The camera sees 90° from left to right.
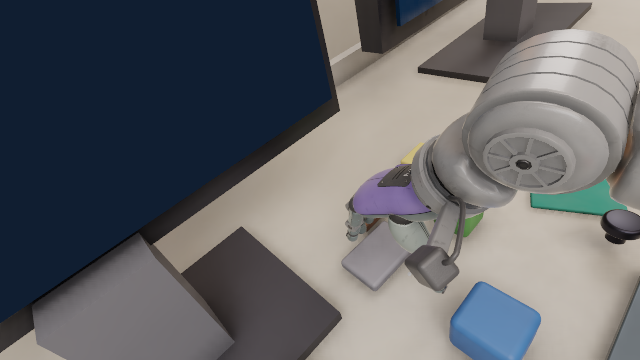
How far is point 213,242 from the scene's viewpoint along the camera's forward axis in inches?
20.28

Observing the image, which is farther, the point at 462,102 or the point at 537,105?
the point at 462,102

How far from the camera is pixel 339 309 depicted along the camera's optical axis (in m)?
0.382

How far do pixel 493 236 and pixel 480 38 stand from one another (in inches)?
24.94

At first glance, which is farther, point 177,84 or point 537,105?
point 177,84

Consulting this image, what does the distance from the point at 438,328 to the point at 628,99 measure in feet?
0.915

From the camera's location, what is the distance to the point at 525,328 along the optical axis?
0.278 metres

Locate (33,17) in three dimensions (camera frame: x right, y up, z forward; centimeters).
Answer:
(-16.5, 9.4, 18.4)

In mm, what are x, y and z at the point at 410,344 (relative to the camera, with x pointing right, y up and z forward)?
(95, -173, 335)

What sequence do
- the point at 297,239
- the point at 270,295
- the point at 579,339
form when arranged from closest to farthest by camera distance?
1. the point at 579,339
2. the point at 270,295
3. the point at 297,239

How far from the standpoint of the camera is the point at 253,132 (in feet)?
1.025

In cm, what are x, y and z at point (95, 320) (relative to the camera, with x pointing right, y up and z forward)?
(-17.3, -10.8, 24.7)

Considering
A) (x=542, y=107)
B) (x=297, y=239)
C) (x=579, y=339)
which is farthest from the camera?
(x=297, y=239)

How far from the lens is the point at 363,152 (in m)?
0.602

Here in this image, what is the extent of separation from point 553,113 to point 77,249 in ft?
1.029

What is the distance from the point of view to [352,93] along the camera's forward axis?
31.18 inches

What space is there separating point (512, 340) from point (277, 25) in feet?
1.128

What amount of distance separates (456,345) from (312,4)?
372 millimetres

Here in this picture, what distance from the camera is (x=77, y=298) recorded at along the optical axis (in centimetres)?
24.7

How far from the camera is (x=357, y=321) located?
366mm

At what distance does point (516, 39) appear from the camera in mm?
760

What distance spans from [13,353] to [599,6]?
1.407 m

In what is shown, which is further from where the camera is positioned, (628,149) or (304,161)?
(304,161)
